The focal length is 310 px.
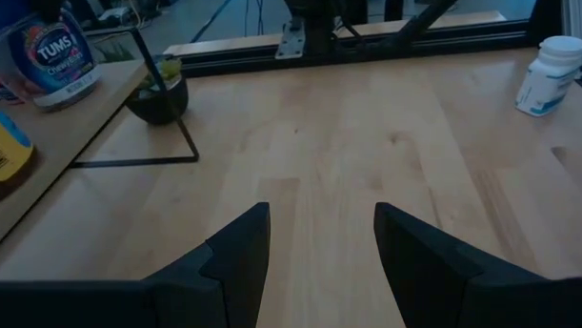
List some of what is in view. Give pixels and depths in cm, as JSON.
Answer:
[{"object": "white bottle", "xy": [550, 75], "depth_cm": 34.3}]

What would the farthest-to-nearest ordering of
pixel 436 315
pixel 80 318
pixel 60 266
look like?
1. pixel 60 266
2. pixel 436 315
3. pixel 80 318

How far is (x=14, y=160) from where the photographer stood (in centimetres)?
18.9

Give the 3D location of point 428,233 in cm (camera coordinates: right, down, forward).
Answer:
(3.5, 1.8, 7.9)

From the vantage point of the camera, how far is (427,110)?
423mm

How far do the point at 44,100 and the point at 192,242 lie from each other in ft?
0.599

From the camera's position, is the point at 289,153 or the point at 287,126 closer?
the point at 289,153

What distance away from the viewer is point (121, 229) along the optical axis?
13.92 inches

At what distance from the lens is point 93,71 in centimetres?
27.4

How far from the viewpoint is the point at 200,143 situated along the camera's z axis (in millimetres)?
451

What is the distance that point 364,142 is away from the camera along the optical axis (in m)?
0.396

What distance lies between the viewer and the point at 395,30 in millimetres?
611

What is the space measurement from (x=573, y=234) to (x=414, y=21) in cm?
38.4

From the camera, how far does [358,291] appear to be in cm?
25.9

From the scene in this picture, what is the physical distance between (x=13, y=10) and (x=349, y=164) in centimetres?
33.0

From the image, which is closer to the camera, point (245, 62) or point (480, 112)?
point (480, 112)

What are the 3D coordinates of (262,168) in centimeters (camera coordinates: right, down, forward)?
(-3.6, 0.5, 39.1)

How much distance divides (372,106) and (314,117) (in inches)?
3.41
